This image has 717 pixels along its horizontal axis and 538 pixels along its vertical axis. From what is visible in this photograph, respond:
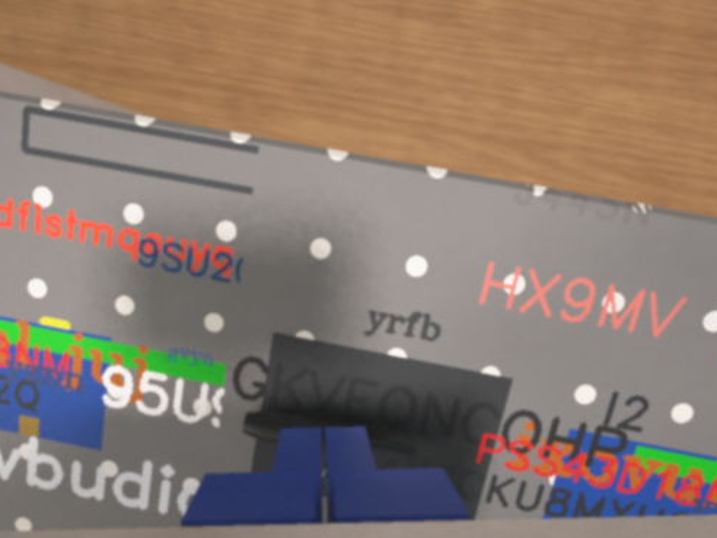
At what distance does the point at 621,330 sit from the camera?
16.1cm

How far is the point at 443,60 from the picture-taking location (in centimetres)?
87.2

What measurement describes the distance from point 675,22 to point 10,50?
108.5 centimetres

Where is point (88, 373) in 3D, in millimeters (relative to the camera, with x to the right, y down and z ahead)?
(-91, 35, 164)

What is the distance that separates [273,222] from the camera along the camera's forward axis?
15.7 centimetres

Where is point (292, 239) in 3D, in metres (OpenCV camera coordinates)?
(-0.021, -0.009, 0.157)

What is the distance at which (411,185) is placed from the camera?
155 millimetres

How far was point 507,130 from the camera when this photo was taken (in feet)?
2.911

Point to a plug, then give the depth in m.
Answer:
(276,420), 0.157 m

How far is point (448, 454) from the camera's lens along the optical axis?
0.548 ft

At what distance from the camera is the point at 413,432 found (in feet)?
0.545

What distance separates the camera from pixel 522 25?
0.865 meters
